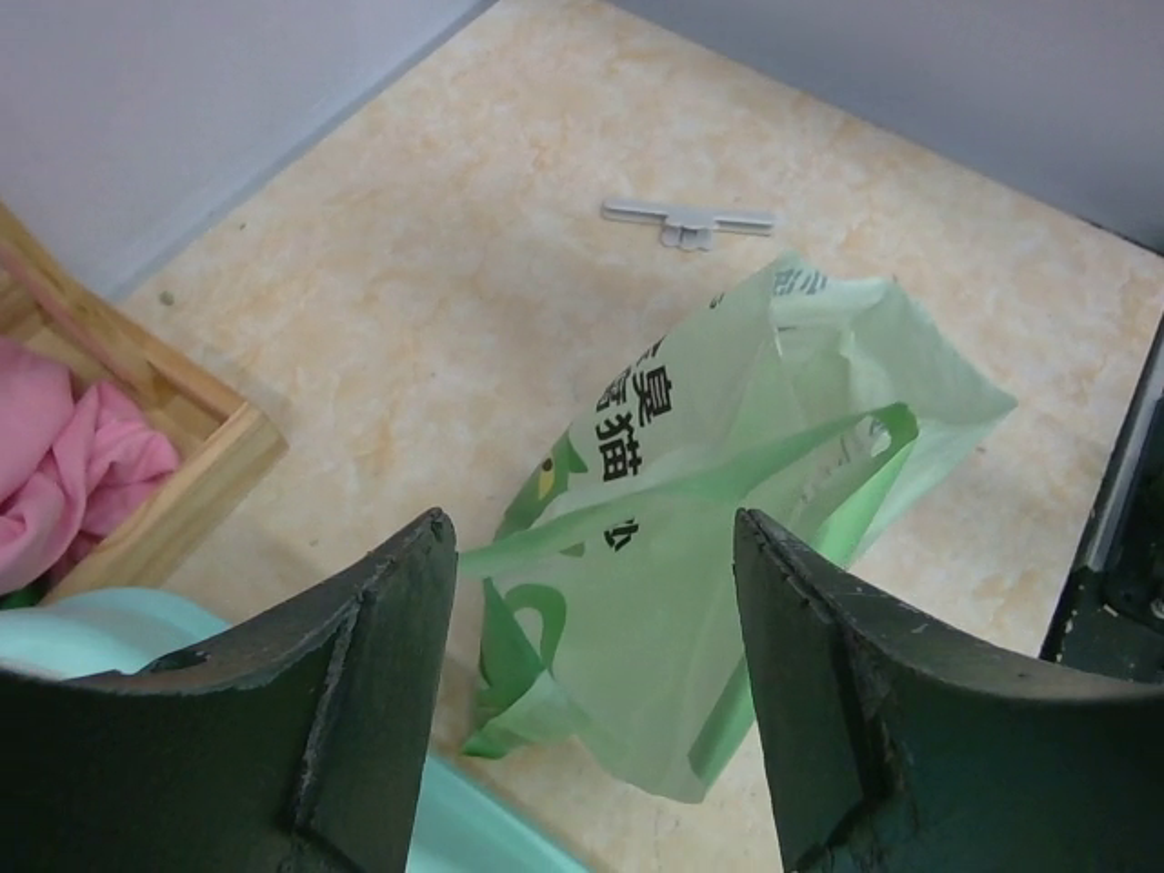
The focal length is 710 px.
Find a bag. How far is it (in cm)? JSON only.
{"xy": [862, 419], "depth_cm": 18.8}
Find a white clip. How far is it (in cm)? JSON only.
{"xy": [688, 226], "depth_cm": 59.8}
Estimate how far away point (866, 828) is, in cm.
7.6
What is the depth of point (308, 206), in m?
0.607
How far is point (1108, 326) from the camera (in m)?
0.588
